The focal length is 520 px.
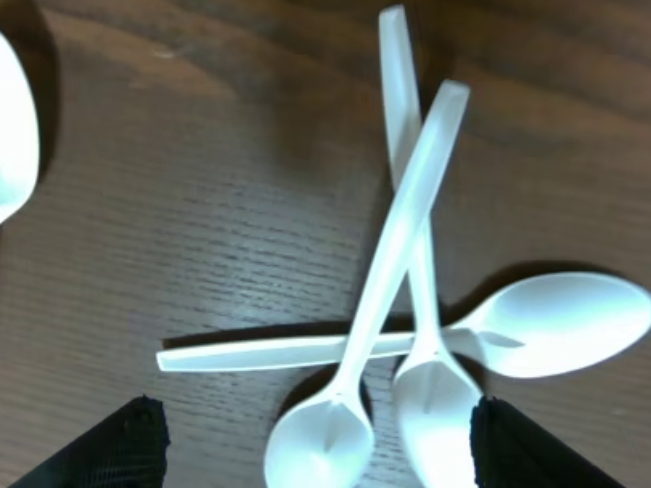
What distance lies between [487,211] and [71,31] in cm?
14.1

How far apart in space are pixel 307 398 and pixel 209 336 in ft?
0.14

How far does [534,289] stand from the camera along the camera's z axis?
0.17 metres

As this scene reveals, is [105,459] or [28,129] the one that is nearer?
[105,459]

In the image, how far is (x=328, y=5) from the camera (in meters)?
0.15

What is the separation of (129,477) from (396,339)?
0.362 ft

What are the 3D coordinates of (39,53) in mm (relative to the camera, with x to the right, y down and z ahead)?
(-90, -60, 160)

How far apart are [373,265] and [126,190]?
85 millimetres

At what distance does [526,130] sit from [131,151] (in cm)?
12.4

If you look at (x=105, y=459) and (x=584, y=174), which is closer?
(x=105, y=459)

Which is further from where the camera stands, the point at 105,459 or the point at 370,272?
the point at 370,272

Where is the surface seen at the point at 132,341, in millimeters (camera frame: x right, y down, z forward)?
(-70, 35, 187)

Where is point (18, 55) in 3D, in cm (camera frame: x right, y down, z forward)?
(-9.7, -5.9, 16.0)

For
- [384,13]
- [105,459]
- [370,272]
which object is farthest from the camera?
[370,272]

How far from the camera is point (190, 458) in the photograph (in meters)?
0.20

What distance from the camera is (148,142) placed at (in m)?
0.17

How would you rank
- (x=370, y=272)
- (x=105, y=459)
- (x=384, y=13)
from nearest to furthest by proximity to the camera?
(x=105, y=459) < (x=384, y=13) < (x=370, y=272)

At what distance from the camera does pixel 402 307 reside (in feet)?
0.58

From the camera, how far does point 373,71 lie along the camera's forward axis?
0.16 m

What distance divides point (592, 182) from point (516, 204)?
2.4cm

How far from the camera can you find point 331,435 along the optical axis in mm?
176

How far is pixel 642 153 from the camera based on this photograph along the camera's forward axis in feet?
0.53

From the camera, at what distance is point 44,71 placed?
0.16m
